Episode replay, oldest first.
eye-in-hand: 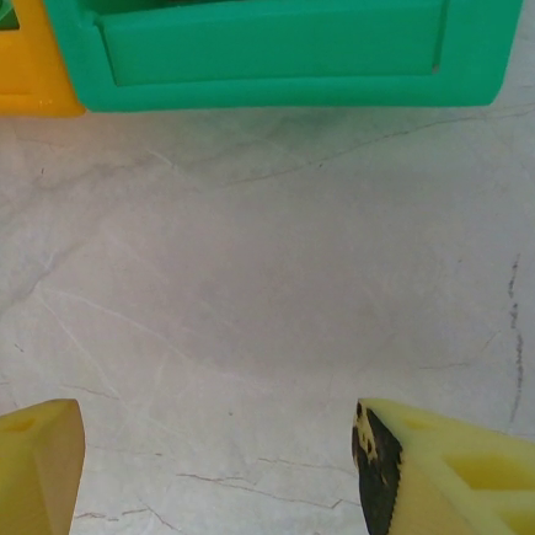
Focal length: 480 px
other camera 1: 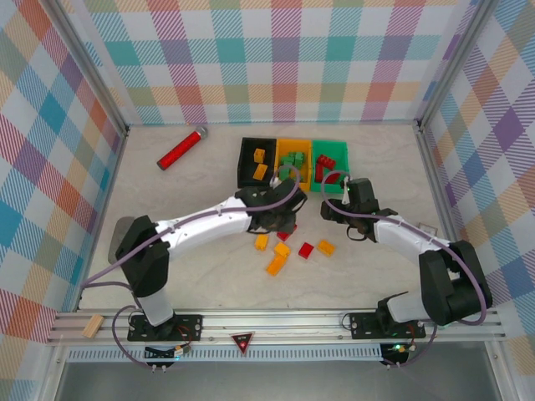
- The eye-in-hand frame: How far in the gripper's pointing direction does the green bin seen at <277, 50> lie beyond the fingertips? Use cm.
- 7.0 centimeters
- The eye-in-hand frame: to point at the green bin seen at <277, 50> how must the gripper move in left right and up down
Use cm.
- 1.6 centimeters to the right, 6.2 centimeters up
